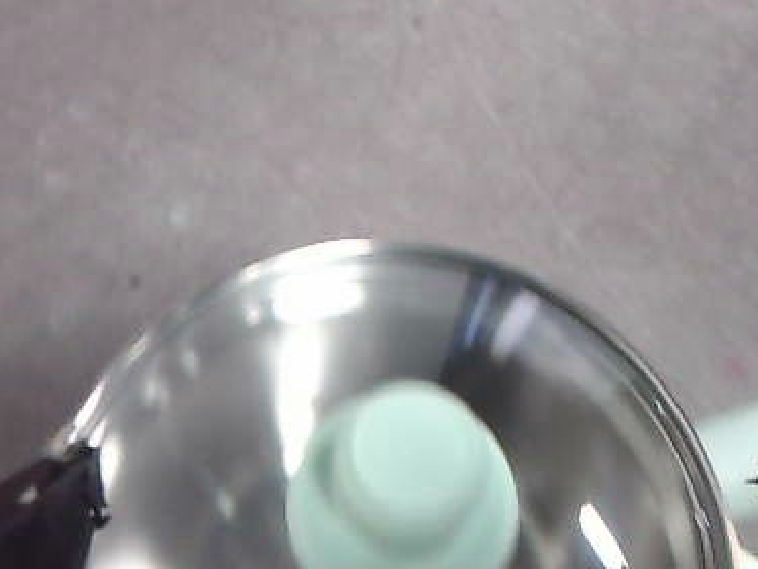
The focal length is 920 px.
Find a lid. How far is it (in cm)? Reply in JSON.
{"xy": [384, 510], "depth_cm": 18.1}
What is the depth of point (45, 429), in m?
0.369
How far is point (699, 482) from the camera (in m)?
0.228
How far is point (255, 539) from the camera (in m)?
0.212
